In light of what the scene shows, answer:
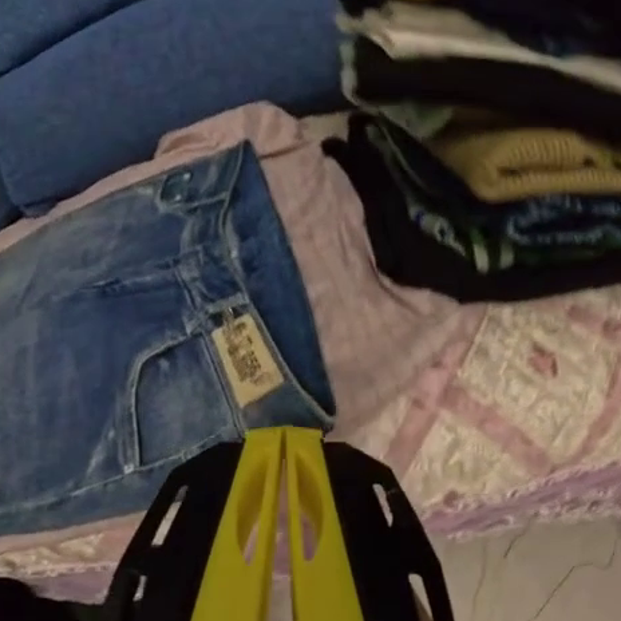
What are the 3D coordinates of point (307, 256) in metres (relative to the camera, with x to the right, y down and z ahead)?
(-0.004, -0.069, 0.486)

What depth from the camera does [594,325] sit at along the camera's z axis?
38.2 cm

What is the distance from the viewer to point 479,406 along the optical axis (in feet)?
1.141

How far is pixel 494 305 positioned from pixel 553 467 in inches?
7.66

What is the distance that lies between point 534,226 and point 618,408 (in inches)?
8.84

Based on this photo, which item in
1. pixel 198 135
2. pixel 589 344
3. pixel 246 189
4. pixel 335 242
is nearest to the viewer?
pixel 589 344

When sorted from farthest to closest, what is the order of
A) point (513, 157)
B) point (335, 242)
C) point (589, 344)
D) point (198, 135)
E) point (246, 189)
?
1. point (198, 135)
2. point (246, 189)
3. point (335, 242)
4. point (589, 344)
5. point (513, 157)

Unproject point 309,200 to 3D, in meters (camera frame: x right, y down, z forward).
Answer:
(0.000, -0.168, 0.578)

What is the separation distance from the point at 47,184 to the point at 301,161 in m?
0.600

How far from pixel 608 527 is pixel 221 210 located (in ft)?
3.984

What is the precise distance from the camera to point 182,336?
40.9 cm

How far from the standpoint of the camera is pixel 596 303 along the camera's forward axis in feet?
1.302

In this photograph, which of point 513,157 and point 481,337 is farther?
point 481,337

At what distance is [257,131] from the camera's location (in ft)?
2.365

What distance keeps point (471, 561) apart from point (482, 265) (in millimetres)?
777

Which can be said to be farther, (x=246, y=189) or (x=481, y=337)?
(x=246, y=189)

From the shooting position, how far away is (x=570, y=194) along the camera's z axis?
12.50 inches

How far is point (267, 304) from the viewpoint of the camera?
41.8cm

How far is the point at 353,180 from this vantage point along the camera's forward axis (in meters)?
0.538

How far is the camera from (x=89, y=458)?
0.327 meters

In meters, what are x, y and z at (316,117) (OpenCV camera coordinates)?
(0.016, -0.450, 0.846)

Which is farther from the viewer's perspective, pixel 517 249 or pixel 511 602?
pixel 511 602

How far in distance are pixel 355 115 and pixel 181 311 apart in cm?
51.0
